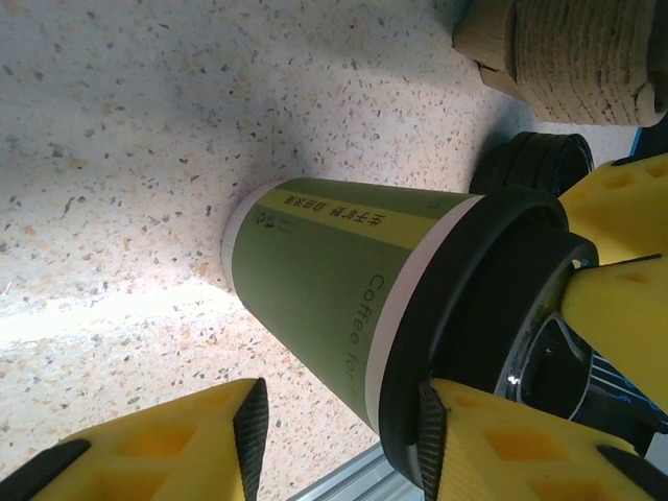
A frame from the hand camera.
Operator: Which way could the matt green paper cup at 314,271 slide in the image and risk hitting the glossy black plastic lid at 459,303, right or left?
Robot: Right.
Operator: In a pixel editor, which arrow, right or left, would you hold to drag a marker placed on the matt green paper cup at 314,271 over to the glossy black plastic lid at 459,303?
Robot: Right.
